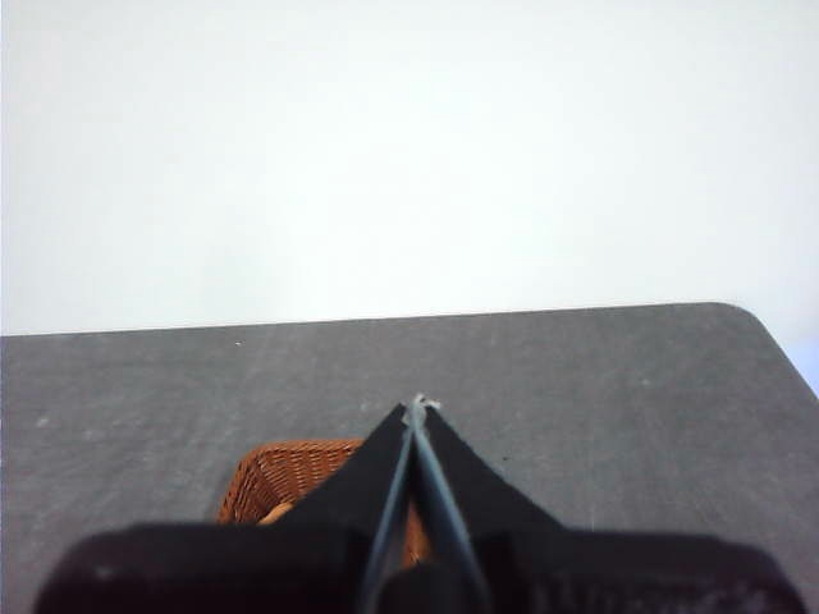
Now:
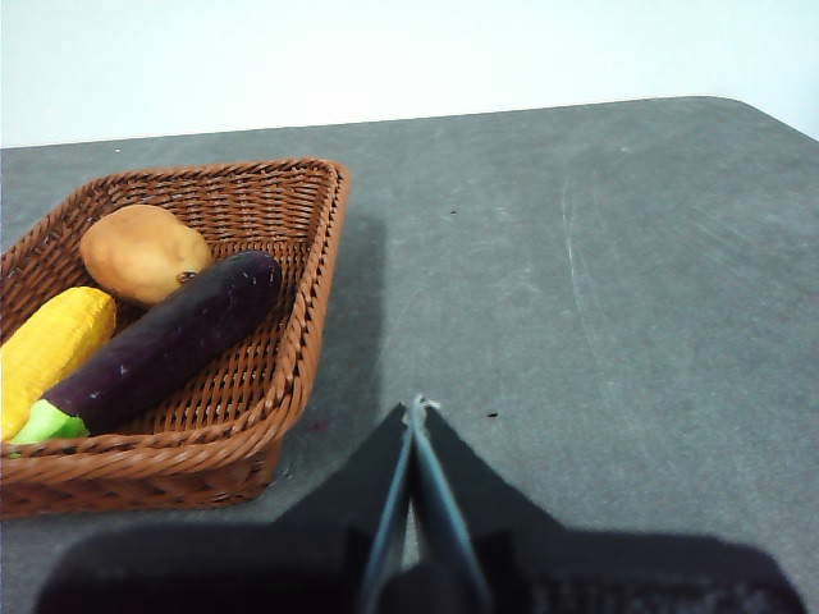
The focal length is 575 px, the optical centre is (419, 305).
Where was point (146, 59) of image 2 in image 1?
[269, 272]
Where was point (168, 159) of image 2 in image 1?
[285, 360]
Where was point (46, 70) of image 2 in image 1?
[190, 277]
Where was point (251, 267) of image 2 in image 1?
hidden
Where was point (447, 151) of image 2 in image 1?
[505, 371]
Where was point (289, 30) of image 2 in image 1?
[382, 254]
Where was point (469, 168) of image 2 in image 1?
[523, 399]
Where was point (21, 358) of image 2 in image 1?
out of view
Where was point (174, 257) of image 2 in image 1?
hidden
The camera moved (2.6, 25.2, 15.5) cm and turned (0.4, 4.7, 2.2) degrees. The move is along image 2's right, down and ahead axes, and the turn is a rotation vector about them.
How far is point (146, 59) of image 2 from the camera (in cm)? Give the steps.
Same point in image 1: (269, 272)
Lens distortion: small
Without the rotation = (269, 272) rotated by (-0.4, -4.7, -2.2) degrees = (216, 282)
Parallax in y = 282 - 59 = 223 px
Pixels from centre = 282 - 305 = -23 px
Depth = (focal length · move down - pixels from centre · move ahead) / parallax = (575 · 25.2 - (-23) · 15.5) / 223 = (14490 - (-356.5)) / 223 = 14846.5 / 223 = 66.6 cm
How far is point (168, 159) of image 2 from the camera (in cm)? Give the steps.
Same point in image 1: (285, 360)
Lens distortion: small
Without the rotation = (285, 360) rotated by (-0.4, -4.7, -2.2) degrees = (236, 372)
Parallax in y = 372 - 159 = 213 px
Pixels from centre = 372 - 305 = 67 px
Depth = (focal length · move down - pixels from centre · move ahead) / parallax = (575 · 25.2 - 67 · 15.5) / 213 = (14490 - 1038.5) / 213 = 13451.5 / 213 = 63.2 cm
